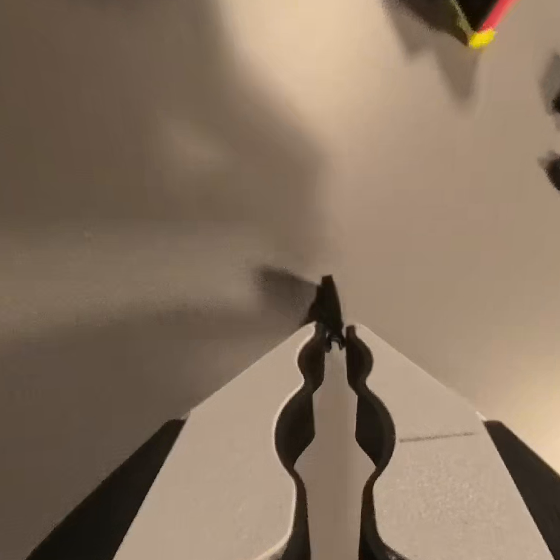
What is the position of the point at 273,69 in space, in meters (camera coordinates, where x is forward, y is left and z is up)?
(0.177, 0.000, 0.065)

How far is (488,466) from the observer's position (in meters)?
0.08

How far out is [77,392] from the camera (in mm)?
147

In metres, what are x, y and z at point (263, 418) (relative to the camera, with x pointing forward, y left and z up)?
(0.094, 0.003, -0.028)

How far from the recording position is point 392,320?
164 millimetres

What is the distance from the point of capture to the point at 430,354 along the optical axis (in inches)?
6.45

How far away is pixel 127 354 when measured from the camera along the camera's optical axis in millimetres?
151

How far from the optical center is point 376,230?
0.559 ft

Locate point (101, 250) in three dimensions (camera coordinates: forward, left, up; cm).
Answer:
(15.7, 5.1, 0.6)

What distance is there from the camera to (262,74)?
6.92 inches

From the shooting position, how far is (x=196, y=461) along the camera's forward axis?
8.4 centimetres

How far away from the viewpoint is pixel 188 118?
16.9cm
